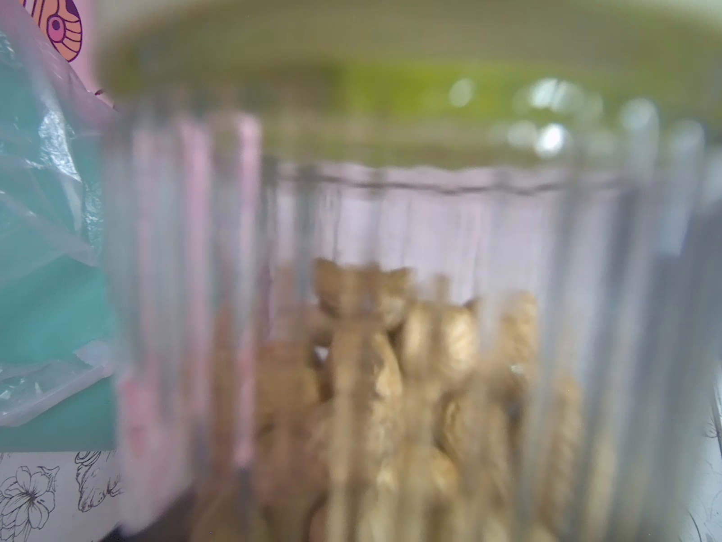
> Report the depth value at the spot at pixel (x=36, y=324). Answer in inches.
6.4 in
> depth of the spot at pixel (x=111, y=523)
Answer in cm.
27.1 cm
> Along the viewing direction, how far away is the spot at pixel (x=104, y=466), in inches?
11.6 in
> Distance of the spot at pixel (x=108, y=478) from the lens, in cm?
28.9 cm
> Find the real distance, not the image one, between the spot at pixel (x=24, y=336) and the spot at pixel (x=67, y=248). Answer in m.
0.049 m
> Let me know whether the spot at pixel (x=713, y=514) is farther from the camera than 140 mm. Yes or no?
Yes
